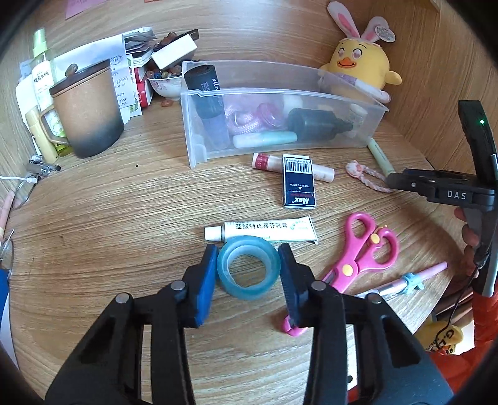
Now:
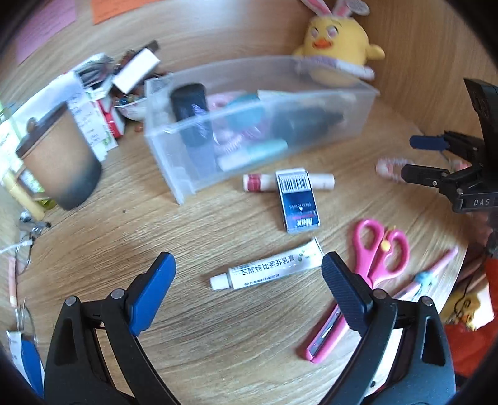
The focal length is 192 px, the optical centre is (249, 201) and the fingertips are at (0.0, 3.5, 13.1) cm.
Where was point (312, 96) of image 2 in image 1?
[326, 100]
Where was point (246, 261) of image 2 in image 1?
[242, 221]
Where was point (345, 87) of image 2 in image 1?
[358, 100]
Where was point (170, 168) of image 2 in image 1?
[195, 130]
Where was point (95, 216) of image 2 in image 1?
[107, 165]
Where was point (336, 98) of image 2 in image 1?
[349, 108]
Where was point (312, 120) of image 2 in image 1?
[323, 122]
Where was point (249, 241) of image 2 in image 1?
[248, 208]
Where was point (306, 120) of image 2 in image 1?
[317, 120]
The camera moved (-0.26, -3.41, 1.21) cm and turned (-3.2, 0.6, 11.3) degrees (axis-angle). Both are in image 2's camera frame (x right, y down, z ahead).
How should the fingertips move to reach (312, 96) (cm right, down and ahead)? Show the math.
Same point in image 1: (326, 100)
Lens distortion: too large to triangulate
Estimated depth ≈ 14.2 cm
Right of the camera ≈ 5.5 cm
Down from the camera ≈ -9.1 cm
From the fingertips = (right, down, depth) - fingertips = (5.5, -9.1, 14.2) - (0.0, 3.5, 13.1) = (5.5, -12.6, 1.1) cm
Between the fingers? no
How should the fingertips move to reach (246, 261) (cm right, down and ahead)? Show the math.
Same point in image 1: (242, 221)
Lens distortion: small
With the camera's turn undone = (242, 221) rotated by (3.2, -0.6, -11.3) degrees = (243, 211)
Shift in y = 211 - 261 = -50 px
Pixels from centre = 211 - 201 = 10 px
Depth = (focal length · move down - pixels from centre · move ahead) / shift = (192 · (-3.41) - 10 · 1.21) / (-50) = (-654.72 - 12.1) / (-50) = -666.82 / (-50) = 13.3 cm
Right of the camera = (x - centre x) · depth / focal length = (246 - 249) · 13.3 / 192 = -0.2 cm
Down from the camera = (y - centre y) · depth / focal length = (261 - 201) · 13.3 / 192 = 4.2 cm
From the fingertips = (right, down, depth) - fingertips = (-0.2, 4.2, 13.3) - (0.0, 3.5, 13.1) = (-0.2, 0.7, 0.2) cm
Between the fingers? yes
